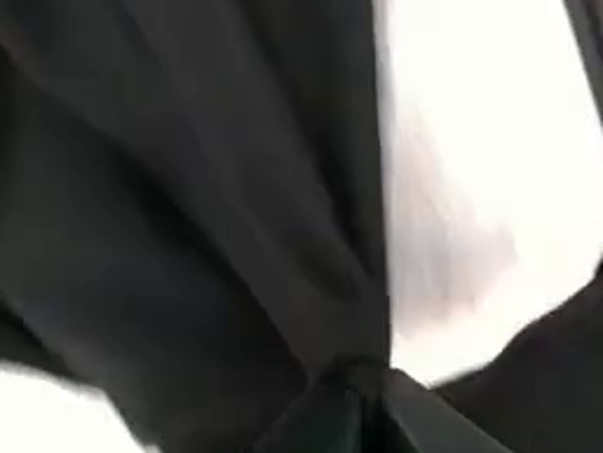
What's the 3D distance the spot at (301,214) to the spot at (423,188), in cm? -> Looks like 8.6 centimeters.
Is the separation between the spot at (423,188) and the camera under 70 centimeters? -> yes
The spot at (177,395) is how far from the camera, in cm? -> Depth: 33.0 centimeters.
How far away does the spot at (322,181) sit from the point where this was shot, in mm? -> Approximately 318 millimeters.
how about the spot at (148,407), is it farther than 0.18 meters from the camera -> yes
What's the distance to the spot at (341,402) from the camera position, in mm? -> The depth is 91 millimeters.
